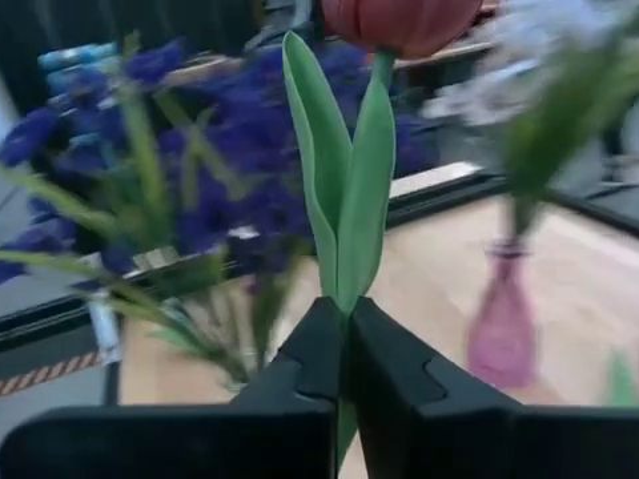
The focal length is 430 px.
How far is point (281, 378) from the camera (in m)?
0.07
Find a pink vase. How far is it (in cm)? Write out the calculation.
Pixel: (503, 331)
Endpoints: (477, 316), (531, 316)
Span in pixels = 531 − 477 = 54 px
True span ≈ 4.9 cm
Distance from the camera = focal length × true span ÷ span in pixels = 430 × 4.9 ÷ 54 = 39.0 cm
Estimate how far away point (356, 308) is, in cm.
9.9
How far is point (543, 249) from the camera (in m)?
0.65
